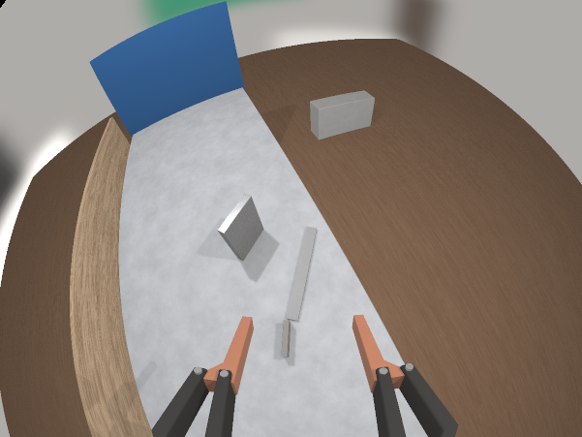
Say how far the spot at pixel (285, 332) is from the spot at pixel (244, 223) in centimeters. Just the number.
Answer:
26.2
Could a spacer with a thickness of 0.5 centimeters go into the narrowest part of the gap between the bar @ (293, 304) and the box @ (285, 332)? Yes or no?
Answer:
yes
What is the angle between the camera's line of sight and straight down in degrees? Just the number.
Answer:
33
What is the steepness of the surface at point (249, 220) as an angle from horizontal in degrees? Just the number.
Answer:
90
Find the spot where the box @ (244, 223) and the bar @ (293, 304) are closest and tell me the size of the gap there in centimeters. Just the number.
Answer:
11.5
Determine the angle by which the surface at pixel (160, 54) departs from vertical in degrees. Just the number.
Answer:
0
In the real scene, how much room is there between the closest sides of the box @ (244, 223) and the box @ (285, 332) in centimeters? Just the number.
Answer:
19.4
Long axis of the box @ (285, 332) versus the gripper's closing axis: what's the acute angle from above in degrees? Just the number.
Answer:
87
